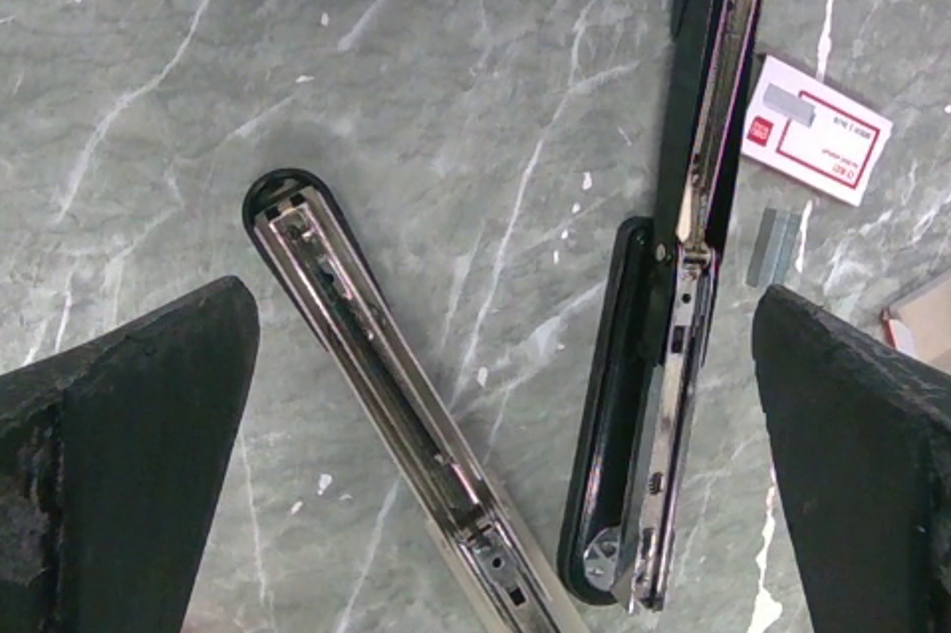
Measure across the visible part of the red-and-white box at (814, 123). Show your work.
Actual span: about 3.7 cm
Endpoints: (791, 175), (830, 90)
Span in pixels = sqrt((830 - 791)^2 + (175 - 90)^2) = 94 px
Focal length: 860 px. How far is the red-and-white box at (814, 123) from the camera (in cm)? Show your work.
Depth = focal length * actual span / span in pixels = 860 * 3.7 / 94 = 33.9 cm
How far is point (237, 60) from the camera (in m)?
0.276
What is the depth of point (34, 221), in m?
0.264
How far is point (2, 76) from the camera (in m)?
0.255
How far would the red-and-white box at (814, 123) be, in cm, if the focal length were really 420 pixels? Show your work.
Depth = focal length * actual span / span in pixels = 420 * 3.7 / 94 = 16.5 cm
